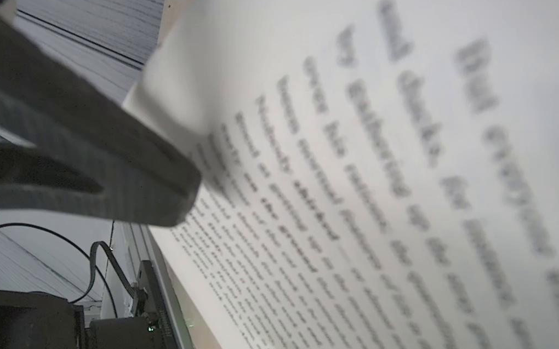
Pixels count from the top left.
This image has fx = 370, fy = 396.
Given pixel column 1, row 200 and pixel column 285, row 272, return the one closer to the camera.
pixel column 1, row 200
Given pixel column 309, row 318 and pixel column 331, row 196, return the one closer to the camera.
pixel column 331, row 196
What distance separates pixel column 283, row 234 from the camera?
84 millimetres
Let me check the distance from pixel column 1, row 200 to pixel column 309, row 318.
74 millimetres
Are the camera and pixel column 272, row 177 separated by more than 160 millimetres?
no
